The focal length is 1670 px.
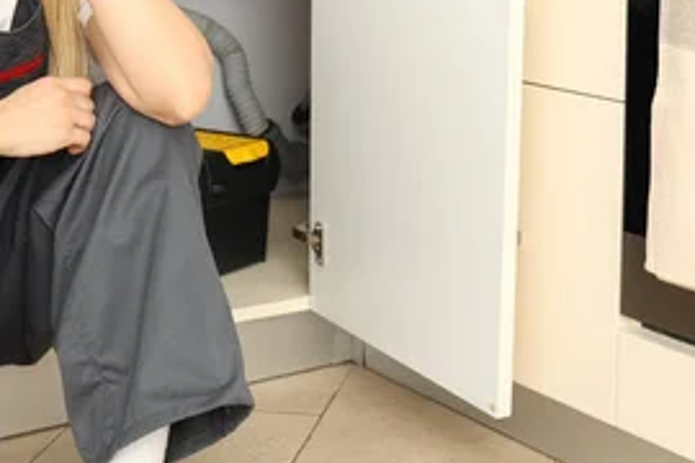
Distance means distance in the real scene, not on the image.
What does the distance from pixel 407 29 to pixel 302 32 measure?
0.82 metres

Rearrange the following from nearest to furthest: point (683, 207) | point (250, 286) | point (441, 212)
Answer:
point (683, 207)
point (441, 212)
point (250, 286)

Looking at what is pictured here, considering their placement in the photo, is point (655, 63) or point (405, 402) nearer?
point (655, 63)

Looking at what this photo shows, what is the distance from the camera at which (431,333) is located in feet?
6.31

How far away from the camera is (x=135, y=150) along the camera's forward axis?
5.31 ft

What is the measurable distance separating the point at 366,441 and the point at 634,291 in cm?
45

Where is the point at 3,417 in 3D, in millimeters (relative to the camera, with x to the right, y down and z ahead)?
(-414, 224, 2047)

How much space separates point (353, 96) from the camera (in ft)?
6.56

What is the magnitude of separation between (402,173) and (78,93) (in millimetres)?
467

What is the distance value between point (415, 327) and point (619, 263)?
30 centimetres

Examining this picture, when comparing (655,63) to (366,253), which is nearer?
(655,63)

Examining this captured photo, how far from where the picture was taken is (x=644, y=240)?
1703 mm

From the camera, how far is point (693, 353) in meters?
1.70

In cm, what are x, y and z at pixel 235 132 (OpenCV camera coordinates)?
(-17, -15, 258)

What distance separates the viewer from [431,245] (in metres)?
1.90

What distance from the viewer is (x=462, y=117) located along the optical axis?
1801 millimetres

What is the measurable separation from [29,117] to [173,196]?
157 mm

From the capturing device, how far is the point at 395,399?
86.0 inches

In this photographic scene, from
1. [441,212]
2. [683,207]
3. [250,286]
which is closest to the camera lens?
[683,207]

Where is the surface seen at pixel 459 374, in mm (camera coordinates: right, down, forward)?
(125, 159, 1879)

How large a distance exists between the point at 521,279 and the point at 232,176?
495 millimetres

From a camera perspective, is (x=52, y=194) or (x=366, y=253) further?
(x=366, y=253)

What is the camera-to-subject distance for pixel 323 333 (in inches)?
90.1
